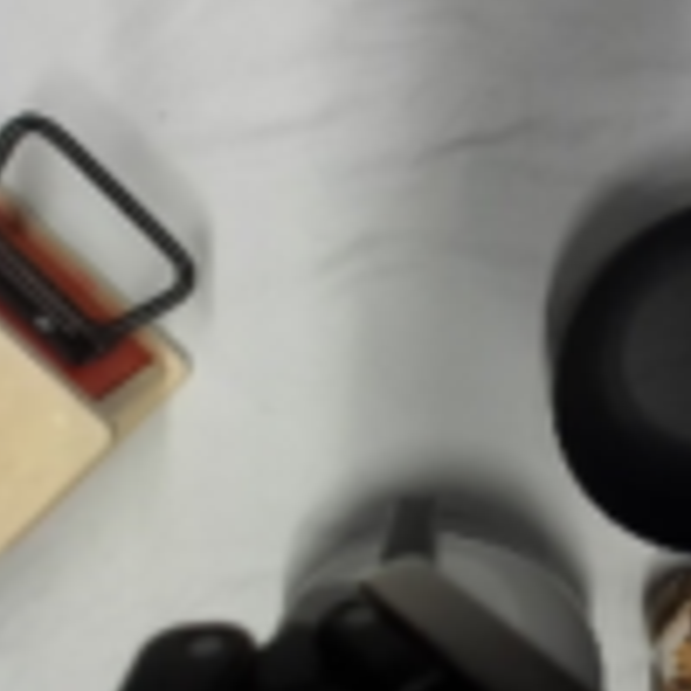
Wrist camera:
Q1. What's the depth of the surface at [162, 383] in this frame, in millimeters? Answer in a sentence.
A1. The camera is separated from the surface at [162, 383] by 455 millimeters.

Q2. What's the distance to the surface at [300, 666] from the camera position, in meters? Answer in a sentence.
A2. The z-distance from the camera to the surface at [300, 666] is 0.105 meters.

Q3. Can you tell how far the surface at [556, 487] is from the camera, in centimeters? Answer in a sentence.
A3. The camera is separated from the surface at [556, 487] by 45.5 centimeters.

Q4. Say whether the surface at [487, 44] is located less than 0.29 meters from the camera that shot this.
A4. no

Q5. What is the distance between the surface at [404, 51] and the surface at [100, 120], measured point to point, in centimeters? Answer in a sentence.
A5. The surface at [404, 51] and the surface at [100, 120] sit about 15.3 centimeters from each other.

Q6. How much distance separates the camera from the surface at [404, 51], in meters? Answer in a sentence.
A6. Relative to the camera, the surface at [404, 51] sits at a depth of 0.416 meters.

